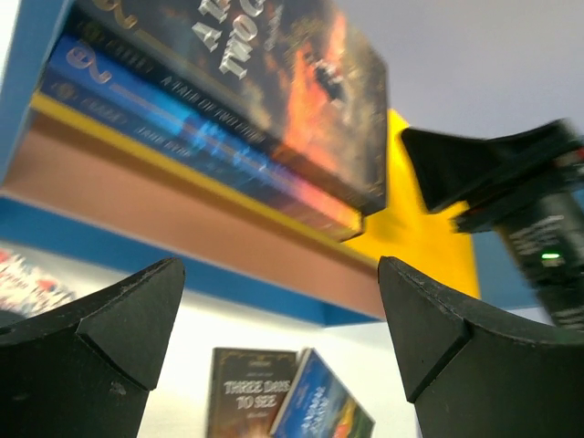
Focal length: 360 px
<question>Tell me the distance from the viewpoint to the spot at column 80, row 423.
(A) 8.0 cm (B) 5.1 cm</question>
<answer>A</answer>
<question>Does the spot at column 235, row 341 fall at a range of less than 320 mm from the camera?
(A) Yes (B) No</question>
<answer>B</answer>
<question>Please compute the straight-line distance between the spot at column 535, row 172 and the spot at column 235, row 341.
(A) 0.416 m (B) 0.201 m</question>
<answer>A</answer>
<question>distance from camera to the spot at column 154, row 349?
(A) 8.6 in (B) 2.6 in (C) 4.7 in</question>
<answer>C</answer>
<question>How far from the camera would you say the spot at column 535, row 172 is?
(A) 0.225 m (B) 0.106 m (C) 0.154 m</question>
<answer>A</answer>
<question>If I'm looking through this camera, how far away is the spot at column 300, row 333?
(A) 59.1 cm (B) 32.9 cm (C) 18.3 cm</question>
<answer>A</answer>
